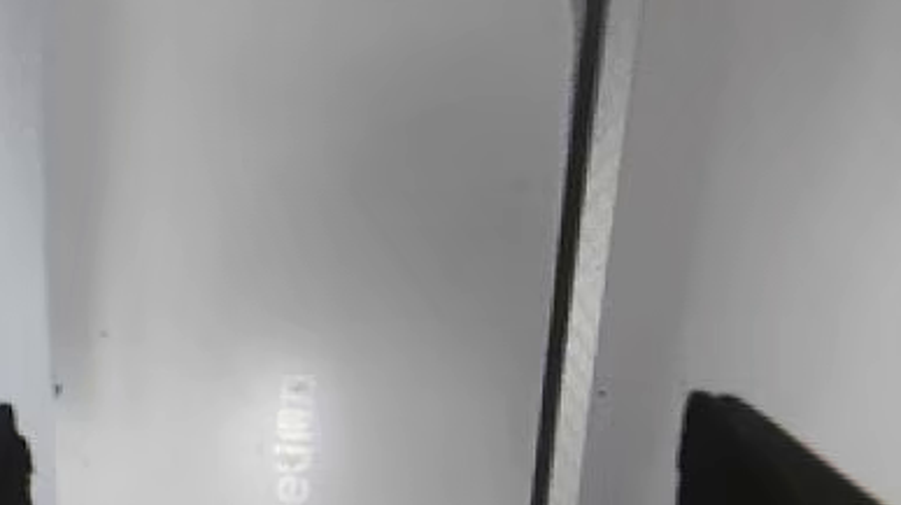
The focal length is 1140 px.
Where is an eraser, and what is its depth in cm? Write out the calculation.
Pixel: (308, 350)
Edges: (53, 345), (544, 358)
Apparent span = √((544 - 53)² + (358 - 345)²) = 491 px
True span ≈ 6.3 cm
Depth = focal length · true span / apparent span = 1140 · 6.3 / 491 = 14.6 cm
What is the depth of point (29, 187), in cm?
17.8
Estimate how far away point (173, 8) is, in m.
0.133
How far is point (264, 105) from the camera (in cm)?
13.6
